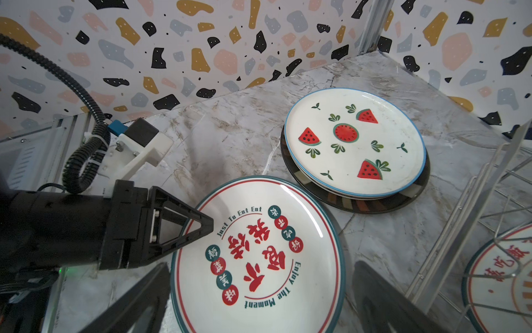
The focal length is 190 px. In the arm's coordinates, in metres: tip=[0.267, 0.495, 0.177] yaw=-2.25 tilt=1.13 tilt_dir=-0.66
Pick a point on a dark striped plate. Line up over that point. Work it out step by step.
Dark striped plate: pixel (374, 204)
Spot straight below the gripper: (266, 297)
Error right in the image ≈ 0.144 m
Error up in the image ≈ 0.092 m
Image right, in the arm's axes = (cos(yaw), sin(yaw)) = (cos(-2.25), sin(-2.25)) = (-0.628, -0.778)
Image up, in the arm's axes = (-sin(yaw), cos(yaw)) = (0.778, -0.628)
Move = error right * image right + error up * image up = 0.144 * (-0.628, -0.778) + 0.092 * (0.778, -0.628) = (-0.019, -0.170) m
Goal = tip + move = (0.267, 0.495) + (-0.019, -0.170) = (0.248, 0.325) m
Length of the move = sqrt((-0.019)^2 + (-0.170)^2) = 0.171 m
Lined up before moving (within 0.02 m)? 0.171 >= 0.02, so no
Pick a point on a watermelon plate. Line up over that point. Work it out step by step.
Watermelon plate: pixel (353, 138)
Spot straight below the gripper: (266, 297)
Error right in the image ≈ 0.145 m
Error up in the image ≈ 0.196 m
Image right, in the arm's axes = (cos(yaw), sin(yaw)) = (cos(-2.25), sin(-2.25)) = (-0.628, -0.778)
Image up, in the arm's axes = (-sin(yaw), cos(yaw)) = (0.778, -0.628)
Move = error right * image right + error up * image up = 0.145 * (-0.628, -0.778) + 0.196 * (0.778, -0.628) = (0.061, -0.236) m
Goal = tip + move = (0.267, 0.495) + (0.061, -0.236) = (0.328, 0.259) m
Length of the move = sqrt(0.061^2 + (-0.236)^2) = 0.244 m
Lined up before moving (within 0.02 m)? 0.244 >= 0.02, so no
